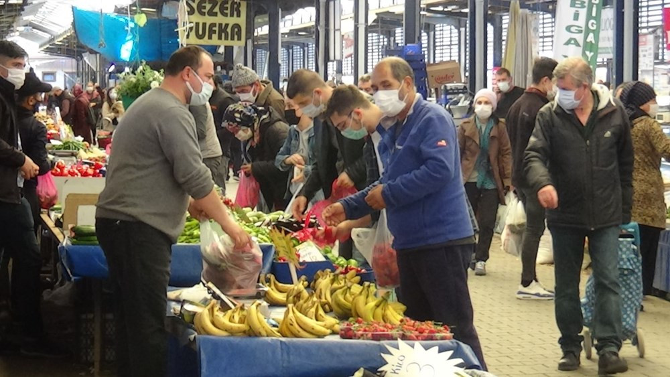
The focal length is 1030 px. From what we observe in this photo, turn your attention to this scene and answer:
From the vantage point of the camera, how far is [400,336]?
3906 millimetres

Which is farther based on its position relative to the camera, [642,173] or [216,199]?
[642,173]

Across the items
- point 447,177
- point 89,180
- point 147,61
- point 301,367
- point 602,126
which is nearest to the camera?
point 301,367

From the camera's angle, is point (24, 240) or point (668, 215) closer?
point (24, 240)

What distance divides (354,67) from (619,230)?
14615mm

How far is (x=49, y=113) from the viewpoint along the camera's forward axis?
85.9 feet

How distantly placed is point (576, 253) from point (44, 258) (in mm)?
5067

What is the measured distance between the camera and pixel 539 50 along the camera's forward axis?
20016 millimetres

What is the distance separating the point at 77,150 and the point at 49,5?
52.1 feet

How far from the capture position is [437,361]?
3541mm

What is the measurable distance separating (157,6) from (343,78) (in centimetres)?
494

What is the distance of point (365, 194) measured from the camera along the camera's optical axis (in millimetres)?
5008

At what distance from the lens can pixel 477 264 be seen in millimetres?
10328

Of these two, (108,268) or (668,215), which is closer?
(108,268)

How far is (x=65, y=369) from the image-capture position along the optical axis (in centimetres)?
664

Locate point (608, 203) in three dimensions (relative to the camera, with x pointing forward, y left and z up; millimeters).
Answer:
(5945, -1577, -89)

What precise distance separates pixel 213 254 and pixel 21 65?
2418mm

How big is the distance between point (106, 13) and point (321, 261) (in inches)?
677

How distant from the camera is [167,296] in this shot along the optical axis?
4887 mm

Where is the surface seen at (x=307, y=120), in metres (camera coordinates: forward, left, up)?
(7.32, 0.19, 0.48)

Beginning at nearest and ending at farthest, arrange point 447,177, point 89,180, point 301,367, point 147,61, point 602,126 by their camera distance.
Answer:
point 301,367 → point 447,177 → point 602,126 → point 89,180 → point 147,61

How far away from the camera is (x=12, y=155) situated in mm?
6480

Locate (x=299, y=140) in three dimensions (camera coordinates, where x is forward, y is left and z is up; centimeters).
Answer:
(740, 26, 35)
